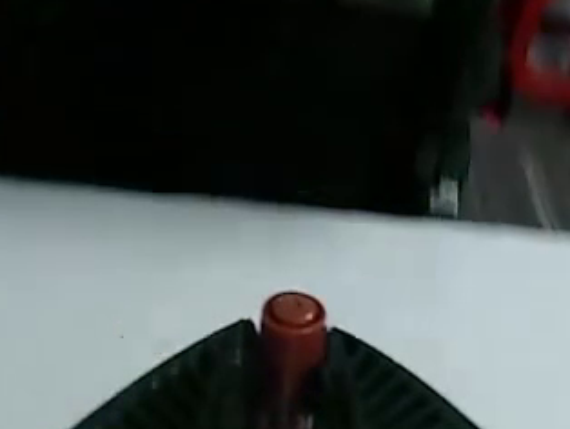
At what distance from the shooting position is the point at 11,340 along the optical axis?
0.520m

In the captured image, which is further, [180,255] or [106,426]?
[180,255]

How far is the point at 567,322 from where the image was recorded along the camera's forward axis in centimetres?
58.3

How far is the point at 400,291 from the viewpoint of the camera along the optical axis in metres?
0.589

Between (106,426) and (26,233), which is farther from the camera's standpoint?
(26,233)

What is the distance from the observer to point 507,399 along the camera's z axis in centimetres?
52.5

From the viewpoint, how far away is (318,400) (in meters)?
0.132

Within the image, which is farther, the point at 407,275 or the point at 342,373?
the point at 407,275

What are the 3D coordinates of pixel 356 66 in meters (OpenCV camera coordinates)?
(0.059, -0.121, 0.667)

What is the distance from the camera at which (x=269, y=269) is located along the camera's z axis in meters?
0.592

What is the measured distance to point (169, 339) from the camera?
0.533m

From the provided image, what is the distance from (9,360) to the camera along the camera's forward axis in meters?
0.508

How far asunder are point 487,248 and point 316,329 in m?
0.526

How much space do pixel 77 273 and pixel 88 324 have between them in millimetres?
50

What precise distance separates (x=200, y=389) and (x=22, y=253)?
0.497 m

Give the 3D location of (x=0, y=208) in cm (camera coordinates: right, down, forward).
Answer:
(-21.1, -0.5, 61.9)

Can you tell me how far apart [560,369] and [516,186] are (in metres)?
1.407

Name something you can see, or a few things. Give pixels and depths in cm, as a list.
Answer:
- red-capped pen [291, 329]: 13.0 cm
